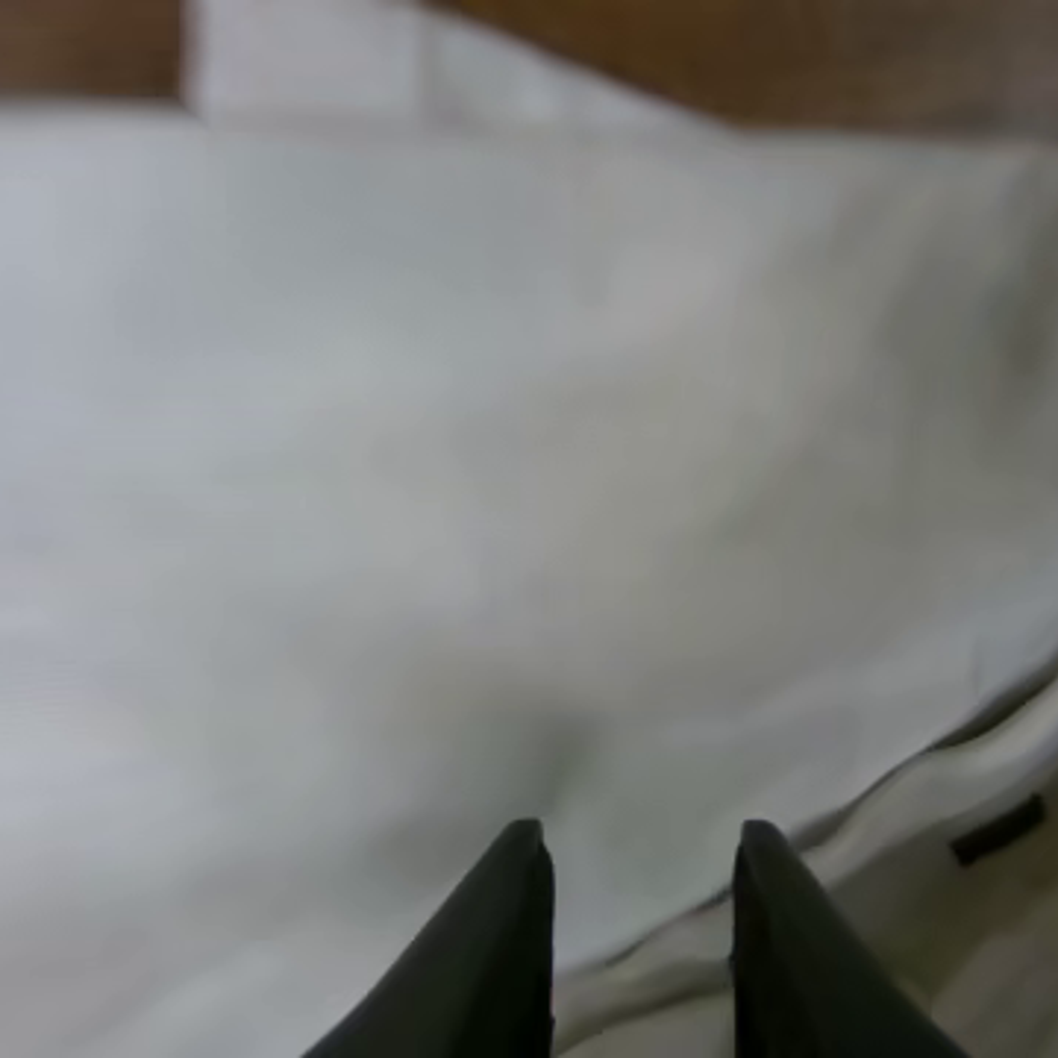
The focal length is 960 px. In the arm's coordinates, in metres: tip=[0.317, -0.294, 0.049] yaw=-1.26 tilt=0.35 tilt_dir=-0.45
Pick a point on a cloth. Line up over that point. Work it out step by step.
Cloth: at (365, 486)
Spot straight below the gripper: (555, 667)
Error right in the picture ~ -0.028 m
Error up in the picture ~ 0.030 m
Picture right, in the arm's axes = (cos(yaw), sin(yaw)) = (cos(-1.26), sin(-1.26)) = (0.306, -0.952)
Picture up, in the arm's axes = (-sin(yaw), cos(yaw)) = (0.952, 0.306)
Move = error right * picture right + error up * picture up = -0.028 * (0.306, -0.952) + 0.030 * (0.952, 0.306) = (0.020, 0.036) m
Goal = tip + move = (0.317, -0.294) + (0.020, 0.036) = (0.337, -0.258) m
Distance to move = sqrt(0.020**2 + 0.036**2) = 0.041 m
Already lined up (within 0.02 m)? 0.041 >= 0.02, so no
